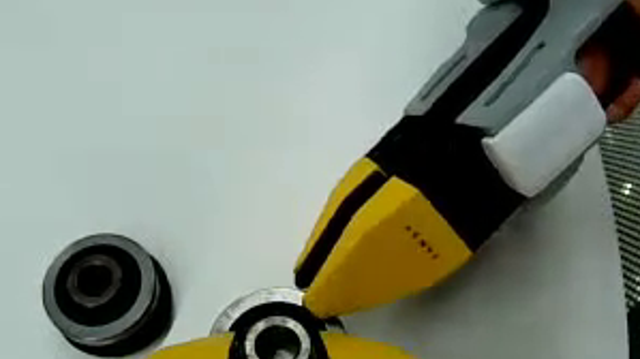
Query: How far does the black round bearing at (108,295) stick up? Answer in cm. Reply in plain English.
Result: It's 2.2 cm tall.
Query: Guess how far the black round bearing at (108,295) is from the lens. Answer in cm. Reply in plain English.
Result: I'd say 13.0 cm.
